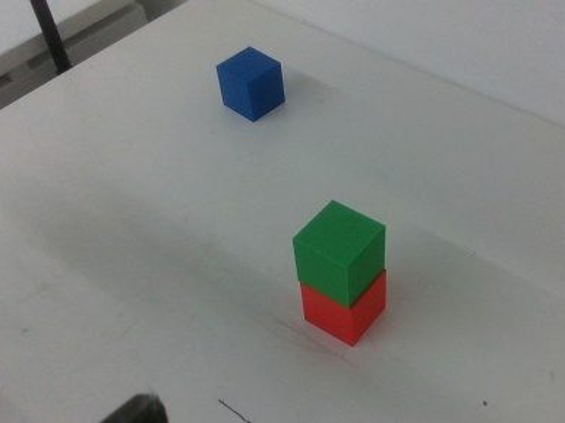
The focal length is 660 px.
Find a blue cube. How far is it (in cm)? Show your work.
Pixel: (251, 84)
Edge pixels: (234, 54), (268, 112)
Apparent size = √((268 - 234)² + (112 - 54)²) = 67 px
Physical size ≈ 7.1 cm
Depth = focal length × physical size / apparent size = 660 × 7.1 / 67 = 69.9 cm
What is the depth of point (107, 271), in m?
0.605
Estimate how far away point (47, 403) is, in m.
0.520
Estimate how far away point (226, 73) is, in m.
0.714
